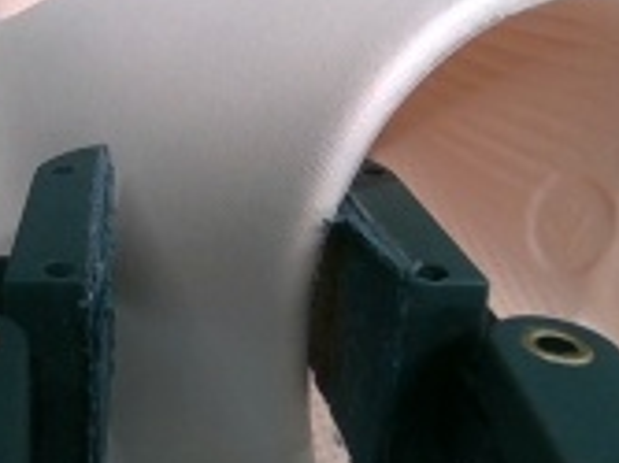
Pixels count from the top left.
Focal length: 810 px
- Euclidean distance the point at column 179, row 105 to the point at column 435, row 50 (cm): 2.9
- depth to the point at column 276, row 179 (cm): 8.6
- distance camera to the point at column 179, row 105 (cm): 9.3
- direct distance the point at column 261, row 250–the point at column 276, row 179 (cm): 0.8
- depth to the point at column 198, row 138 (cm): 9.1
- closer one (the point at column 16, row 346, the point at column 261, row 250): point at column 16, row 346
